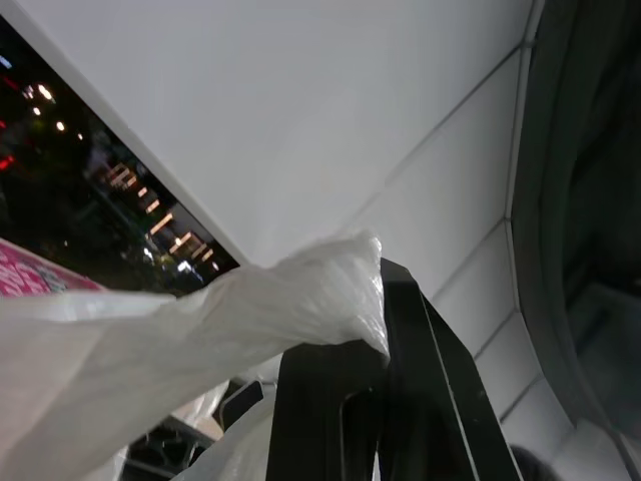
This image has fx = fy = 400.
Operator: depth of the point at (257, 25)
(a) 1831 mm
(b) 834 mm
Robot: b
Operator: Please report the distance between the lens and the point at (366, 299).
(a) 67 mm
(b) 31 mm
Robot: a
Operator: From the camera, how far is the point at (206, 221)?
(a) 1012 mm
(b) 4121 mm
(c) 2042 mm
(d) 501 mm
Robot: a
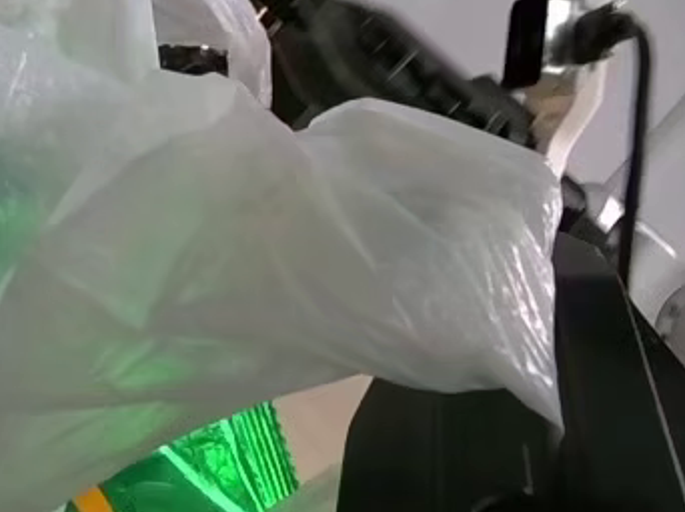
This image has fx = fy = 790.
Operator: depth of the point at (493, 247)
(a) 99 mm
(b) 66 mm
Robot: b
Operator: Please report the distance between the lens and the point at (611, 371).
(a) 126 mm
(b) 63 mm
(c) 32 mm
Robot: b
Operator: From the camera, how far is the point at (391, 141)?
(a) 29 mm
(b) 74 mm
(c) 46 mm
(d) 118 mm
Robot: b
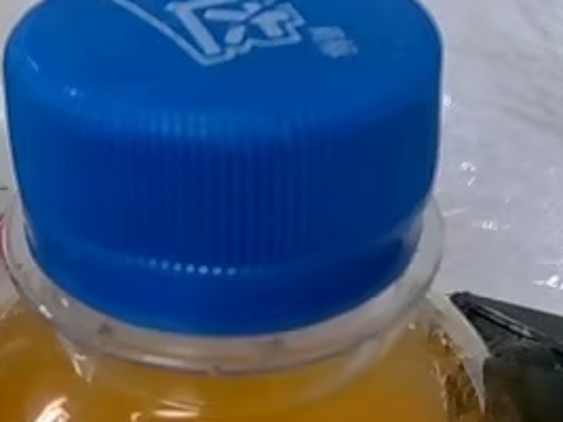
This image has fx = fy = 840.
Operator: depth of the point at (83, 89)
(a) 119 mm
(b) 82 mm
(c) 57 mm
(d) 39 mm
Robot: c
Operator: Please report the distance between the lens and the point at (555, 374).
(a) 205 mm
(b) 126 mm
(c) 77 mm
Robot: c
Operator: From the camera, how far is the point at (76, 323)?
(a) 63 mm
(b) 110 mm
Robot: a
